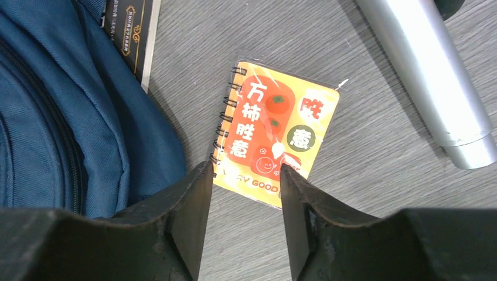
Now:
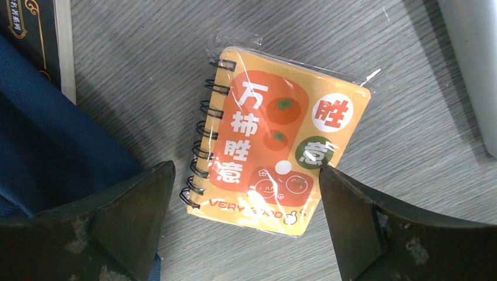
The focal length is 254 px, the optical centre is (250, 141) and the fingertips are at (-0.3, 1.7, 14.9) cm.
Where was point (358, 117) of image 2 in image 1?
[332, 112]
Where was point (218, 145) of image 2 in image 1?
[232, 126]
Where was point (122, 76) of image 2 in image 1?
[177, 81]
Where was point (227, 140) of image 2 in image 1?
[239, 123]
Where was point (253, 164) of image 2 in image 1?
[256, 143]
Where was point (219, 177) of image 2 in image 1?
[231, 151]
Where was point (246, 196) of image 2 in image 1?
[250, 170]
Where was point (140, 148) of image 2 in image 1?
[182, 130]
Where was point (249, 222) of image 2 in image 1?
[252, 194]
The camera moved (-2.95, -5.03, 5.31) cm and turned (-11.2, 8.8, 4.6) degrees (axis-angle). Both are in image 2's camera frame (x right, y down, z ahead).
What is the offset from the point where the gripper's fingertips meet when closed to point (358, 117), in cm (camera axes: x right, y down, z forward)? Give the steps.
Match in image 1: (332, 112)
Lens distortion: small
Without the rotation = (332, 112) rotated by (11.2, -8.8, -4.6) degrees = (289, 57)
Shift in x = 289 - 358 = -69 px
Pixels from centre = 289 - 250 = 39 px
Depth = (focal length · move right - pixels from centre · move ahead) / shift = (254 · (-2.95) - 39 · 5.31) / (-69) = (-749.3 - 207.09) / (-69) = -956.39 / (-69) = 13.9 cm
Right of the camera = (x - centre x) · depth / focal length = (358 - 250) · 13.9 / 254 = 5.9 cm
Down from the camera = (y - centre y) · depth / focal length = (117 - 141) · 13.9 / 254 = -1.3 cm
From the fingertips = (right, down, depth) - fingertips = (5.9, -1.3, 13.9) - (-0.3, 1.7, 14.9) = (6.2, -3.0, -1.0) cm
Would closing now pinch that exact spot? no
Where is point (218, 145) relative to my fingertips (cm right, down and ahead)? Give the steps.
Match in image 1: (232, 126)
Lens distortion: small
Without the rotation = (232, 126) rotated by (11.2, -8.8, -4.6) degrees = (187, 77)
Shift in y = 77 - 145 = -68 px
Pixels from centre = 77 - 141 = -64 px
Depth = (focal length · move down - pixels from centre · move ahead) / shift = (254 · (-5.03) - (-64) · 5.31) / (-68) = (-1277.62 - (-339.84)) / (-68) = -937.78 / (-68) = 13.8 cm
Right of the camera = (x - centre x) · depth / focal length = (218 - 250) · 13.8 / 254 = -1.7 cm
Down from the camera = (y - centre y) · depth / focal length = (145 - 141) · 13.8 / 254 = 0.2 cm
From the fingertips = (right, down, depth) - fingertips = (-1.7, 0.2, 13.8) - (-0.3, 1.7, 14.9) = (-1.4, -1.5, -1.1) cm
Would closing now pinch that exact spot? no
